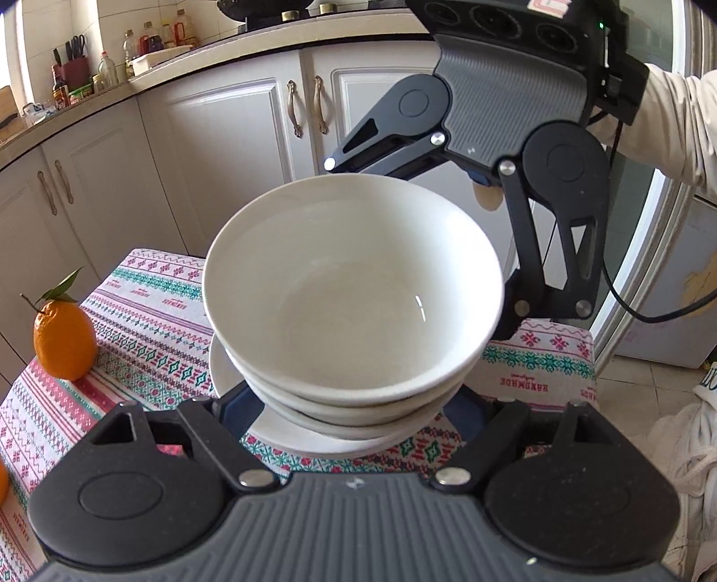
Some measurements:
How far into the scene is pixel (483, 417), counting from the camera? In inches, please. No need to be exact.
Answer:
4
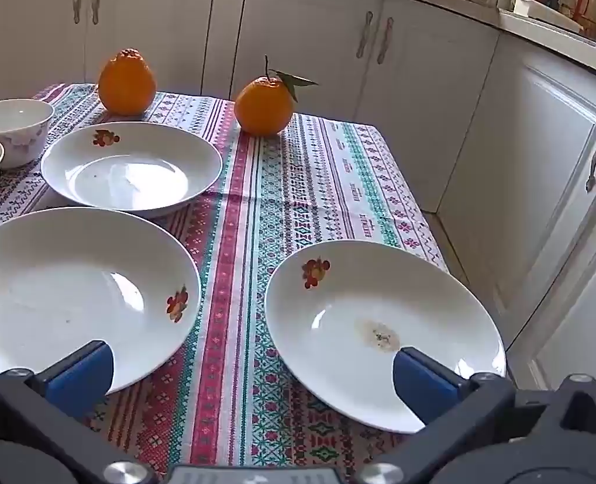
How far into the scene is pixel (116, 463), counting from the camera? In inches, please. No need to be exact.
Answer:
2
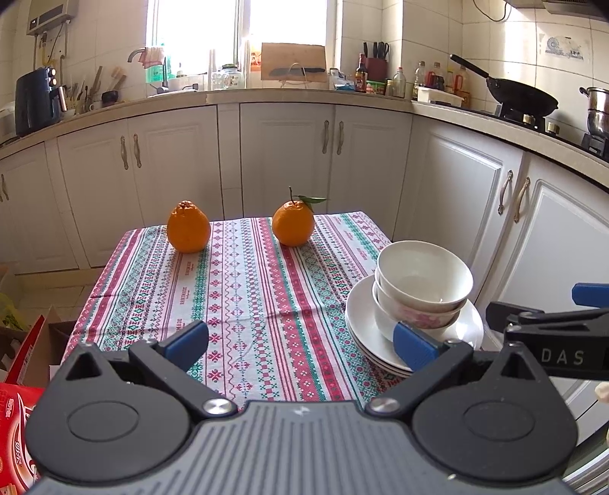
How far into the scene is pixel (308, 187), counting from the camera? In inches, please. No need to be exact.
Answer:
48
